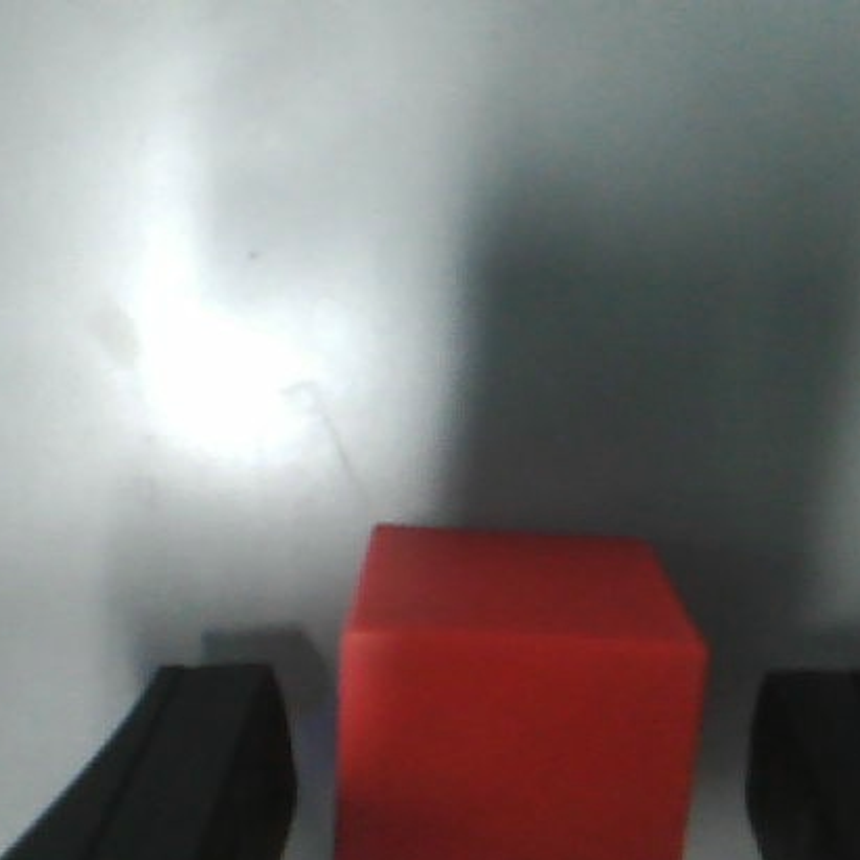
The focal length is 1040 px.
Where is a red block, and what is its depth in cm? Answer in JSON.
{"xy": [524, 670], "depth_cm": 9.3}
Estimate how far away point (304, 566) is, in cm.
12.8
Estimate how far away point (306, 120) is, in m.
0.116
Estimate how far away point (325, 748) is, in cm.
13.3
